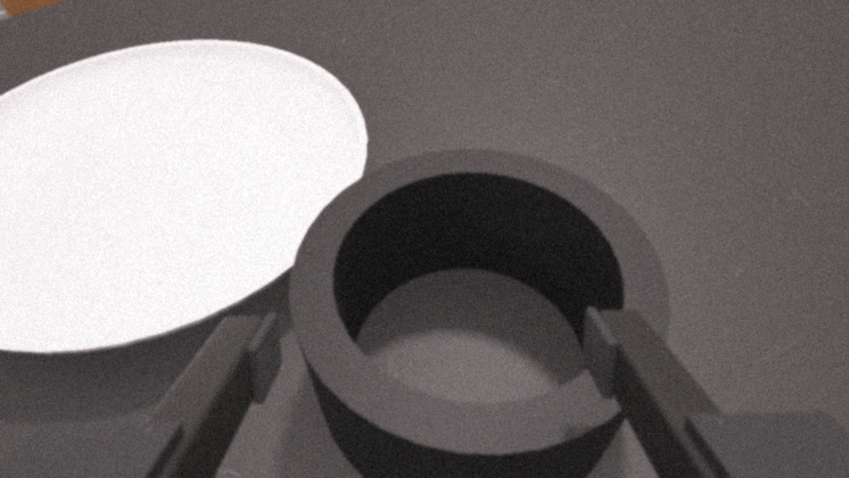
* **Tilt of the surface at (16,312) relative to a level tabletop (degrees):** 27
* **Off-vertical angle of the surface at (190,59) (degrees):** 45
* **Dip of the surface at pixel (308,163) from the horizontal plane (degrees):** 23
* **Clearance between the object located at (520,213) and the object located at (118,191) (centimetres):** 1
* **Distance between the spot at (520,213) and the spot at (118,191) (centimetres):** 17
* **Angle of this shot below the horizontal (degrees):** 48
